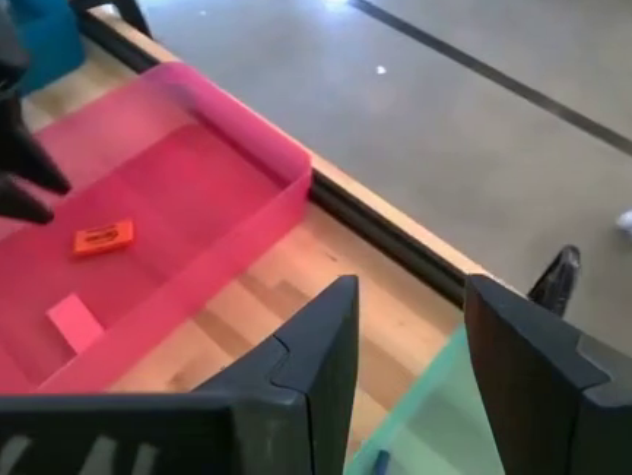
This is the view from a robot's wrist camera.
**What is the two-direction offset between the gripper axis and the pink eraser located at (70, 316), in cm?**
It's 23.9 centimetres left and 14.0 centimetres down in the gripper's frame.

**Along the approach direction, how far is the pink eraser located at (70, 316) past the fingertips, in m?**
0.205 metres from the fingertips.

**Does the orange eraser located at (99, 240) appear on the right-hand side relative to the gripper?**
No.

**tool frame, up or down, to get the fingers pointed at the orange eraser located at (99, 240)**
You'd move down.

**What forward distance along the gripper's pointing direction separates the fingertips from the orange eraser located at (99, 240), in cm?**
26.0 centimetres.

